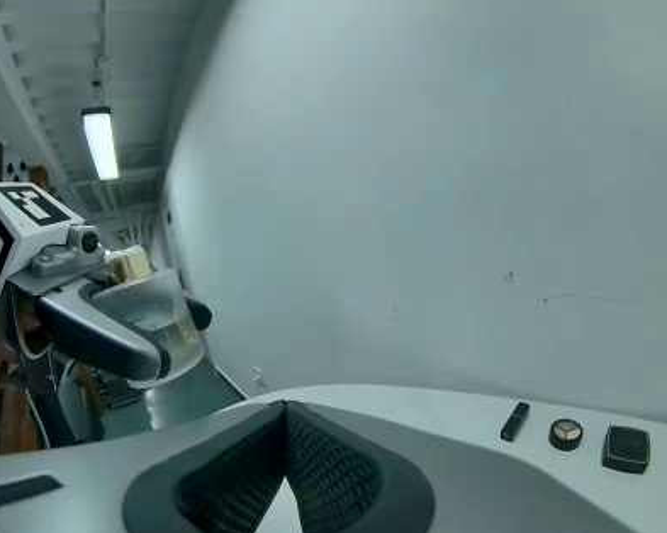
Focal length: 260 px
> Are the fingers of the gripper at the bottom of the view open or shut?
They look closed, with their tips meeting.
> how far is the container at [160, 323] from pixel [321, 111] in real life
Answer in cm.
~64.4 centimetres
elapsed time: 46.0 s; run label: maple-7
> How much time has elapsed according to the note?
The elapsed time is 46.0 s.
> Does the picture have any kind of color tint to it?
Yes, the whole image has a cool, bluish-green tint.
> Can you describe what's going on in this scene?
A white surface against a pale wall holds a few small dark items, including a round one with pale segments on top. On the left, another robotic gripper with a black-and-white marker on it is by a translucent container. Behind it, the room stretches back under a ceiling with a bright light fixture.
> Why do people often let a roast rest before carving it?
Resting helps the meat hold on to its juices when it is cut.
